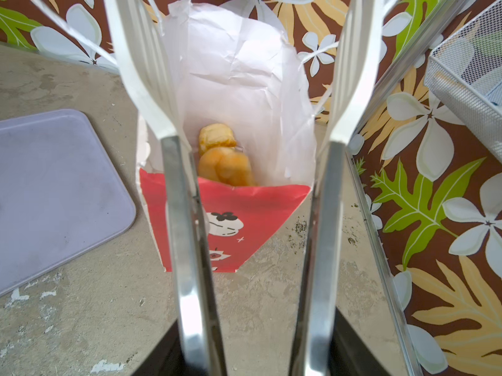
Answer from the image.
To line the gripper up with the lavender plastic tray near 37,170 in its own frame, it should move 35.9 cm to the left and 4.0 cm down.
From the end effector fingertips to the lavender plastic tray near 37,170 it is 43.9 cm.
